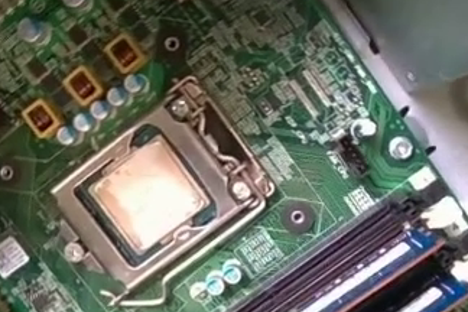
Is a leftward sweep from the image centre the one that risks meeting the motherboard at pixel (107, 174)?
yes
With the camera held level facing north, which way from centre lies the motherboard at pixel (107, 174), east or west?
west
